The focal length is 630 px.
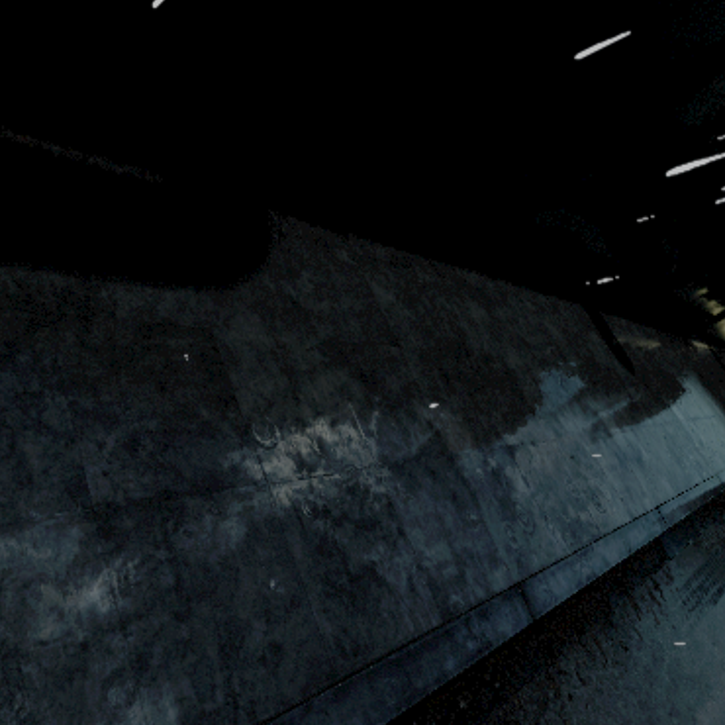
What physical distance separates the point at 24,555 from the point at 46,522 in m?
0.19

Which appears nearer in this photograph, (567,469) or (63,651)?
(63,651)

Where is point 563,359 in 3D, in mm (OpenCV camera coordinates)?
(3241, -53, 10528)

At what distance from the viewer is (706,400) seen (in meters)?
17.9

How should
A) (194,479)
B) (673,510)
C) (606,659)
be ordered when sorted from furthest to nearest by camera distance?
(673,510) → (606,659) → (194,479)

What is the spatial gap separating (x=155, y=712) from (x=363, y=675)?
4.67 feet

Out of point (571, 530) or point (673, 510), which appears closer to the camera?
point (571, 530)

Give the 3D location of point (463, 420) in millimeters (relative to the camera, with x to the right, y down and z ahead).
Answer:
(1044, 612, 6770)

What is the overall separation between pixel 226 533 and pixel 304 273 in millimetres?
2973

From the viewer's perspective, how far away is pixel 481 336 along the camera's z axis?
8448mm

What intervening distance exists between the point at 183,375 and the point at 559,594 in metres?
4.28

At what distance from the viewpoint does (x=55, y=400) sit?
334 centimetres

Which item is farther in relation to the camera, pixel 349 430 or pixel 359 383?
pixel 359 383

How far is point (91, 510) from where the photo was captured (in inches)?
125

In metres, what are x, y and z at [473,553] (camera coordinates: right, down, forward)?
(0.94, 1.65, 5.55)

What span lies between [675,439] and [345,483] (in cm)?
1034

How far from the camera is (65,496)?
3107mm

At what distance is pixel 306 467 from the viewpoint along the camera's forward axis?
15.0 ft

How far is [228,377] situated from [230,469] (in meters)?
0.74

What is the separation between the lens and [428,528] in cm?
526

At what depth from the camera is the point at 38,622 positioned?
8.92ft

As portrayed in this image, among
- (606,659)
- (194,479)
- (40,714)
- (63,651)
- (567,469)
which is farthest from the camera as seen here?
(567,469)

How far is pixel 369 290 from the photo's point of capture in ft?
22.3
